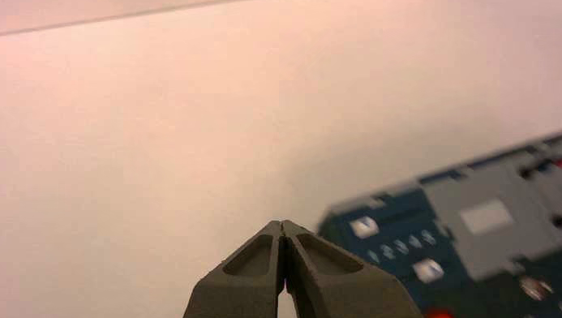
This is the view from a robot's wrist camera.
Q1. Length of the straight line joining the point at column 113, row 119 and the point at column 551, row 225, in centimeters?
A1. 52.7

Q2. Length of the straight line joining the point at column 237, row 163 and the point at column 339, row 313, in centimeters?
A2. 39.1

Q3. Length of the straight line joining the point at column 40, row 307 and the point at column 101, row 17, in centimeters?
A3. 43.1

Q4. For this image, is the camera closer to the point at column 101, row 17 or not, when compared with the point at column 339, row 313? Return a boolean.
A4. False

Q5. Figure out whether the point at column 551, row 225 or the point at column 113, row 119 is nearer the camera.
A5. point at column 551, row 225

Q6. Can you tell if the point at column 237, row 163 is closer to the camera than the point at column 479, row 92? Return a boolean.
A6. True

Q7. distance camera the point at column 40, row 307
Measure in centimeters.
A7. 36.0

